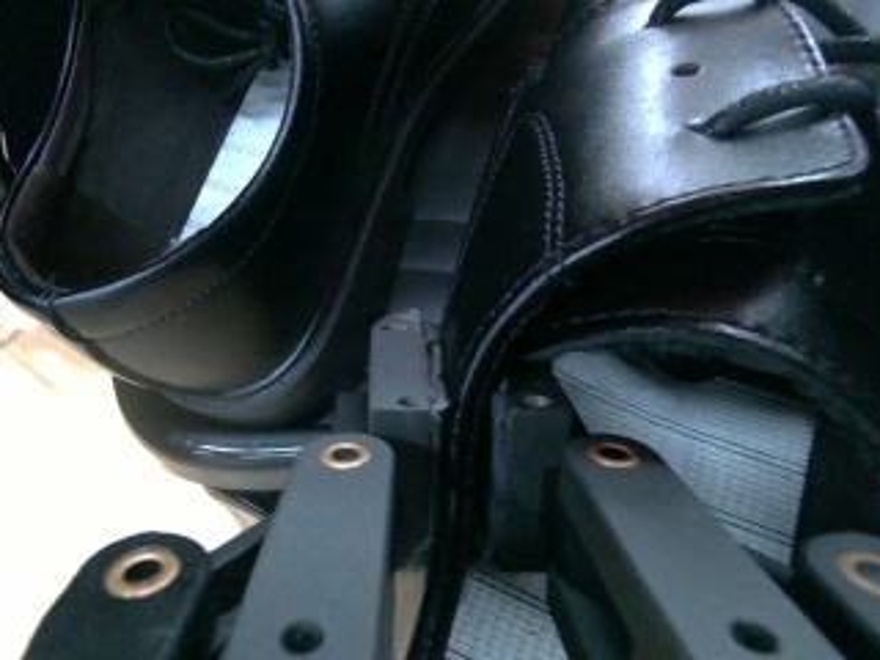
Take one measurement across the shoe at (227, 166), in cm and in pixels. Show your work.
True span ≈ 10.5 cm
Edges: (56, 100), (402, 235)
Span in the image = √((402 - 56)² + (235 - 100)²) = 371 px
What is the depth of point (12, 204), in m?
0.14
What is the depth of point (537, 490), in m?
0.08
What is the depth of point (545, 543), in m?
0.08
